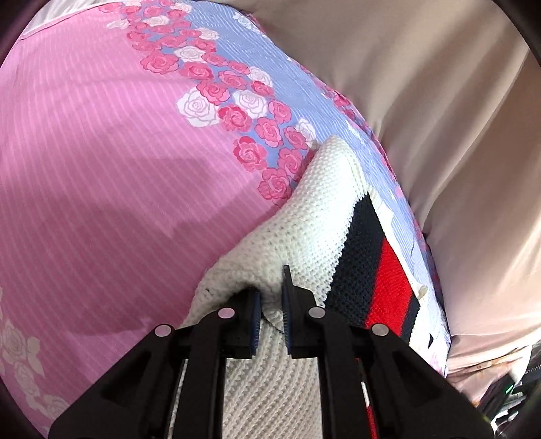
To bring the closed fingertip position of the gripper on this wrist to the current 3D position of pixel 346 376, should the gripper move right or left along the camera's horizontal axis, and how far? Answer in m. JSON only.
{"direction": "right", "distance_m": 0.024}

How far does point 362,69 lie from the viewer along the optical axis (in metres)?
0.31

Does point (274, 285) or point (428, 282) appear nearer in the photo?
point (274, 285)

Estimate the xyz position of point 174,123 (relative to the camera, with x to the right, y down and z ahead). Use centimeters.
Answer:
(-6.5, -6.7, 12.0)

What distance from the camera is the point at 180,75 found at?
5.22 inches

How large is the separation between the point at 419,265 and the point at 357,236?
29.4 centimetres

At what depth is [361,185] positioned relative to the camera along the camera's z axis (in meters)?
0.22

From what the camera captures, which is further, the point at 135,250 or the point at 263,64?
the point at 263,64

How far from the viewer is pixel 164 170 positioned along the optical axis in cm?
10.8

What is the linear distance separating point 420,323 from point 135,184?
0.42 meters

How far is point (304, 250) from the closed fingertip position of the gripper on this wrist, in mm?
28

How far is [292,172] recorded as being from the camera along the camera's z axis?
0.18 metres

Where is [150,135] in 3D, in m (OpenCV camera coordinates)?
(-0.074, -0.053, 0.107)

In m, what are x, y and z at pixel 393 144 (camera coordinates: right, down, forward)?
(0.291, -0.184, 0.408)

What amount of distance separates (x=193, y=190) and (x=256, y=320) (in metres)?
0.08

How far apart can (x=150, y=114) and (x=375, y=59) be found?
16.66 inches

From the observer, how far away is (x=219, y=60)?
168 millimetres

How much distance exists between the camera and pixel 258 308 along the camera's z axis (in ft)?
0.30

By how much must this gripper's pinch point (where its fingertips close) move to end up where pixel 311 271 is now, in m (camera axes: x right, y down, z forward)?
(0.028, -0.001, 0.004)

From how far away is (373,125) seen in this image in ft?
1.34

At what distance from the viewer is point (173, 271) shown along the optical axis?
0.10m

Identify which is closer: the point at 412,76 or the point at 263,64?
the point at 263,64

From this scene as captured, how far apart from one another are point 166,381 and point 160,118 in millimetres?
144

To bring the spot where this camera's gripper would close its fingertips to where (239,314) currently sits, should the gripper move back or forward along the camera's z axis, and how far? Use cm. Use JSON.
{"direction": "back", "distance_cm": 4.9}

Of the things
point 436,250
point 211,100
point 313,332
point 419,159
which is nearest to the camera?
point 313,332

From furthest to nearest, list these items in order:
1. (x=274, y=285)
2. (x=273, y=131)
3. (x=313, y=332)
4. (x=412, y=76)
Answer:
(x=412, y=76), (x=273, y=131), (x=274, y=285), (x=313, y=332)

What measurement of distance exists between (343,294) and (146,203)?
0.499ft
